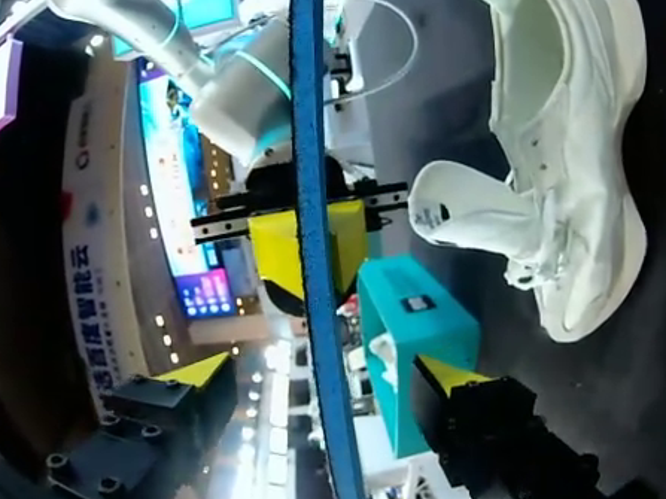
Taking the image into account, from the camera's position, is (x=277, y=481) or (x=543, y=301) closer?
(x=543, y=301)

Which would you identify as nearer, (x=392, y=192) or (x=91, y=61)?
(x=392, y=192)

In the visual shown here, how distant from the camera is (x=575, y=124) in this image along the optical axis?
11.9 cm

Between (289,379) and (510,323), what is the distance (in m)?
7.786

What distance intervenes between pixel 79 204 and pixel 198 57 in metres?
6.013

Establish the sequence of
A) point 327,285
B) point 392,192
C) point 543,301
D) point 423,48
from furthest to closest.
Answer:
point 423,48 > point 543,301 > point 392,192 > point 327,285

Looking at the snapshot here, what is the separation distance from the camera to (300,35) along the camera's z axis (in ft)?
0.186

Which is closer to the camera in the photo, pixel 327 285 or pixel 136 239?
pixel 327 285

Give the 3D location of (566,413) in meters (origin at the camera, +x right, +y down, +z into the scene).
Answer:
(0.249, 0.176, 0.232)

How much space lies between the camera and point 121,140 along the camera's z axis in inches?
177.10

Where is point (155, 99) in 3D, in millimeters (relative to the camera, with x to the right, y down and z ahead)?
(-3745, -3171, 5363)

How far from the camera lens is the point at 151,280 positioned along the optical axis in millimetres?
6025

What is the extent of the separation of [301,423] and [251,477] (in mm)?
1678

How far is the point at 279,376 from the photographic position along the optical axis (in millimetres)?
7500

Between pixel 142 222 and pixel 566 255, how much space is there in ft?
23.203

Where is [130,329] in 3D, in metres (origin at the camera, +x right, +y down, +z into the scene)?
(-3.860, 1.577, 5.008)

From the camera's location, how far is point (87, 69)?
3.973 metres

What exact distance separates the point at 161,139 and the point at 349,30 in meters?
4.636

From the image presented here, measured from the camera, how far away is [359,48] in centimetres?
84.0

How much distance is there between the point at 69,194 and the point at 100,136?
127.2cm

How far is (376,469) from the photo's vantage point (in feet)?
3.727

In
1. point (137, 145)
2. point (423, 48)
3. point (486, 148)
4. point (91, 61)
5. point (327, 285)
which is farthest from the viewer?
point (137, 145)

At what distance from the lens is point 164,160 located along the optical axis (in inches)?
231.97
